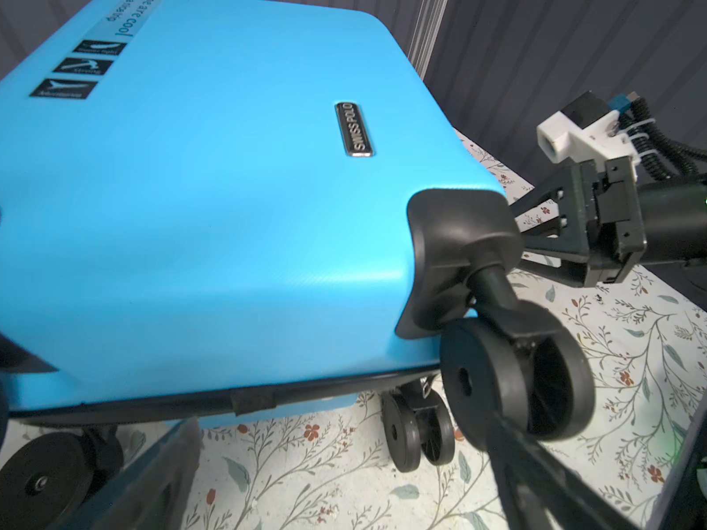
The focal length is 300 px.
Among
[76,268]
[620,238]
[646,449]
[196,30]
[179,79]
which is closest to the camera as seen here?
[76,268]

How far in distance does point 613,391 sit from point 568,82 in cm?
47.1

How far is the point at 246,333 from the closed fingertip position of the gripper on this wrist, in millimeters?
59

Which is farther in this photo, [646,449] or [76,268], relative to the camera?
[646,449]

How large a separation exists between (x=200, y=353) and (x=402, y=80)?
0.221m

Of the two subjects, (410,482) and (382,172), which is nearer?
(382,172)

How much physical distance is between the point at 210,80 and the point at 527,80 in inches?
24.08

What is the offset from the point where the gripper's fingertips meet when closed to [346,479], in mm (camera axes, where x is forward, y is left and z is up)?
(164, 2, -123)

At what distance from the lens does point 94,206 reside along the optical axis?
115 mm

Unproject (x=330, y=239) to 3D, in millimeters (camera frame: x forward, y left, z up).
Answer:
(127, 10, 10)

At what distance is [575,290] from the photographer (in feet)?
1.432

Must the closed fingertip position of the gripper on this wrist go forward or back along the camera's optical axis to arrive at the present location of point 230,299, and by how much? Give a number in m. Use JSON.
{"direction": "forward", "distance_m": 0.017}

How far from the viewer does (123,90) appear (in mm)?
164

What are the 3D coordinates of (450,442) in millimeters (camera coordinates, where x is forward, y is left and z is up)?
(243, -78, -134)

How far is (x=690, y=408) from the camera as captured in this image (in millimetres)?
357

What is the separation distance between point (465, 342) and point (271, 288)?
0.090 meters

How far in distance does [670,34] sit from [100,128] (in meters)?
0.667

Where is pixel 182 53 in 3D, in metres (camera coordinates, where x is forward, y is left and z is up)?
(0.201, 0.119, 0.137)

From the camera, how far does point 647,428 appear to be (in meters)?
0.334

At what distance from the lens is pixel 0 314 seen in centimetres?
9.8

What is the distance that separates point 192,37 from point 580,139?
1.053ft

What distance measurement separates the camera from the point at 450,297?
0.539ft

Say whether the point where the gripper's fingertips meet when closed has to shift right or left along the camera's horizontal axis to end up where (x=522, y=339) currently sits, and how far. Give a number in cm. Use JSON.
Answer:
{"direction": "right", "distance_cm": 7.5}

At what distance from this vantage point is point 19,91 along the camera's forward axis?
149 millimetres

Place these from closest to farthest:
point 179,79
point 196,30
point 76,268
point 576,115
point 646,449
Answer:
point 76,268
point 179,79
point 196,30
point 576,115
point 646,449

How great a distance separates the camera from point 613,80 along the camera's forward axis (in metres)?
0.484

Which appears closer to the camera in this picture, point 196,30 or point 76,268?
point 76,268
